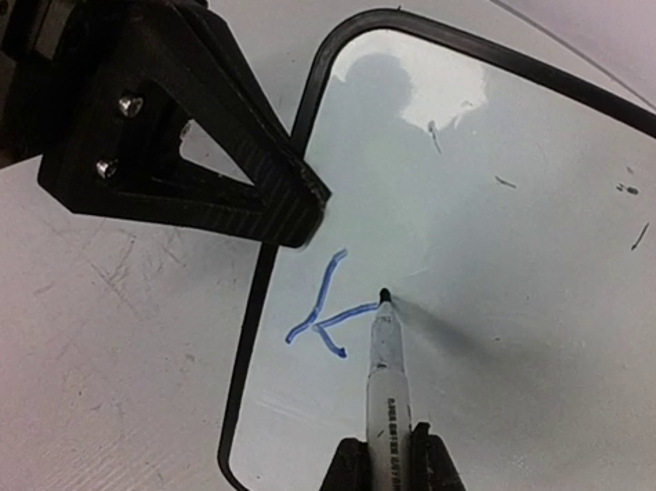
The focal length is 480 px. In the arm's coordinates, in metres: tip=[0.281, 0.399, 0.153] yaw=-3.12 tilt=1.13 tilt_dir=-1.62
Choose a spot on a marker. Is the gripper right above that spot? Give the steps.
Marker: at (387, 382)
Spot straight below the gripper: (397, 459)
Gap right in the image ≈ -0.003 m
Gap up in the image ≈ 0.016 m
Image right, in the arm's axes = (cos(yaw), sin(yaw)) = (cos(-3.12), sin(-3.12)) = (-1.000, -0.022)
Image up, in the arm's axes = (-sin(yaw), cos(yaw)) = (0.022, -1.000)
Move = gap right × image right + gap up × image up = -0.003 × (-1.000, -0.022) + 0.016 × (0.022, -1.000) = (0.003, -0.016) m
Goal = tip + move = (0.281, 0.399) + (0.003, -0.016) = (0.284, 0.383) m
Distance to move = √(0.003² + (-0.016)²) = 0.016 m
Lined up (within 0.02 m)? 0.016 < 0.02, so yes
